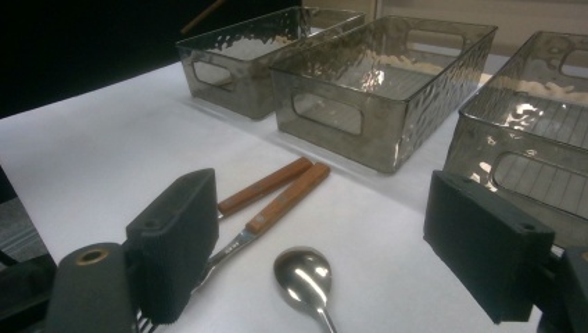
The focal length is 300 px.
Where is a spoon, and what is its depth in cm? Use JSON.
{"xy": [301, 265], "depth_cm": 20.6}
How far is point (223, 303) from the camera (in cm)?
19.5
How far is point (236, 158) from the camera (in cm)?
32.1
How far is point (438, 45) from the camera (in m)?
0.446
